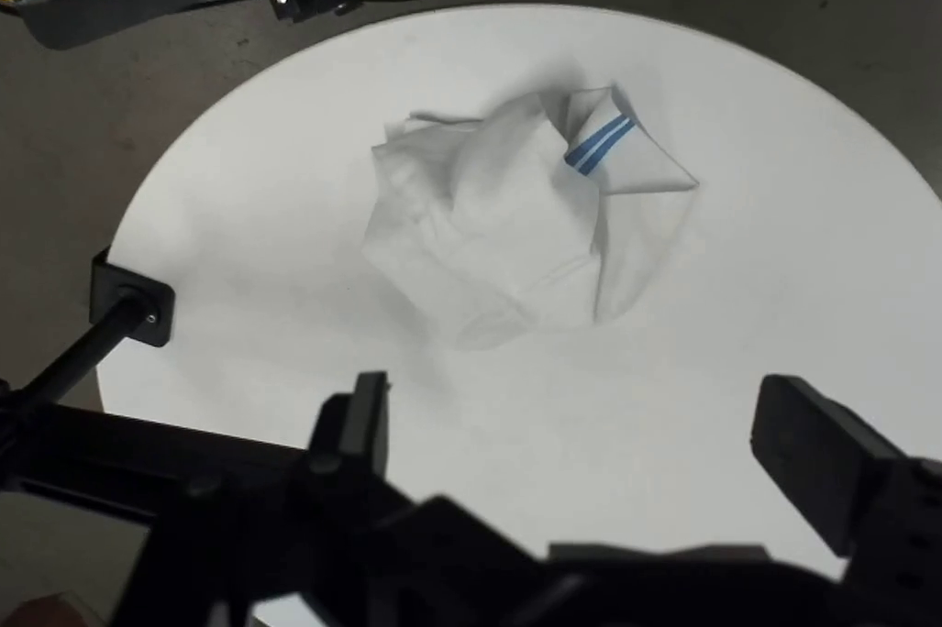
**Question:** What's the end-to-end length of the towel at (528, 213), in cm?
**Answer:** 27.8

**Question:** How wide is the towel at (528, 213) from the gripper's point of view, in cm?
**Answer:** 18.1

